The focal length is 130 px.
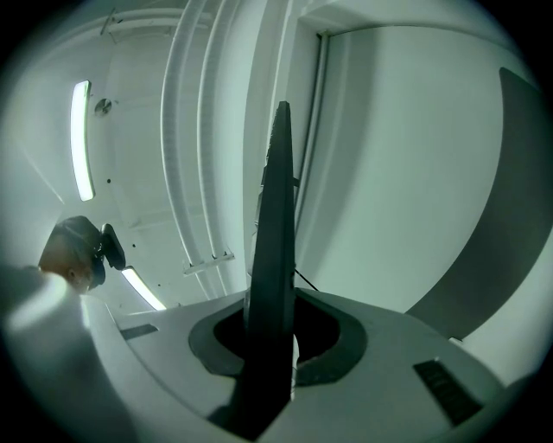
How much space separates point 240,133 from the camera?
2.035 feet

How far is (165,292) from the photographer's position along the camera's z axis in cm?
205.9

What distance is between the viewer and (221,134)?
59.9cm

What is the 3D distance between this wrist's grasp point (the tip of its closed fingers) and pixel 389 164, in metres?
0.625

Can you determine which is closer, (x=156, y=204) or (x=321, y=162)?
(x=321, y=162)

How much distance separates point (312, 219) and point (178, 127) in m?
0.912

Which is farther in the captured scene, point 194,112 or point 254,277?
point 194,112

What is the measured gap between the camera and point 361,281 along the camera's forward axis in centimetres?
64.2

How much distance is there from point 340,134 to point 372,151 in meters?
0.183

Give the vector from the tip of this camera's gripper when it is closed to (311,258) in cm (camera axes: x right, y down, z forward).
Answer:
(26.0, 20.0, 81.4)

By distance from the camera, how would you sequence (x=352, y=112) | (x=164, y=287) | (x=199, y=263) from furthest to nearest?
(x=164, y=287)
(x=199, y=263)
(x=352, y=112)

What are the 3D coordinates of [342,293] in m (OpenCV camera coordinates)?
(0.443, 0.472, 0.766)

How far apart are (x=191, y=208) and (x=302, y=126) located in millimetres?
1701

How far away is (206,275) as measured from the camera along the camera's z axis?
103.6cm

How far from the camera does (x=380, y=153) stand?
16.56 inches

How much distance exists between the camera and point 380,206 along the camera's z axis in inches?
19.15

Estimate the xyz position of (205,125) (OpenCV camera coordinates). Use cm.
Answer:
(-36.3, -50.0, 52.5)

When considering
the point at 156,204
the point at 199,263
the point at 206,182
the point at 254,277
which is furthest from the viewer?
the point at 156,204

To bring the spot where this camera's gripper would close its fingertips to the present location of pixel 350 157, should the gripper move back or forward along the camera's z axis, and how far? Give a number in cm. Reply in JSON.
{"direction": "forward", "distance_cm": 42.2}

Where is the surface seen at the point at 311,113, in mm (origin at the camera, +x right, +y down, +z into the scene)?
(188, -593, 575)

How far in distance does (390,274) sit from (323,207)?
0.505 metres

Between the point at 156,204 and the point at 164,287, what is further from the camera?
the point at 164,287

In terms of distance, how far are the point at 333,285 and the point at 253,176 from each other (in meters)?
0.897

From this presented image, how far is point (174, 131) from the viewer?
0.463m

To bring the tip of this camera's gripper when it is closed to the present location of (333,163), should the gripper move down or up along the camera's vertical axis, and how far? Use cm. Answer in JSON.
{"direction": "up", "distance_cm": 35.7}

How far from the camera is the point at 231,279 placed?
1.299m

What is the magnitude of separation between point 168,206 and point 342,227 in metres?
2.015
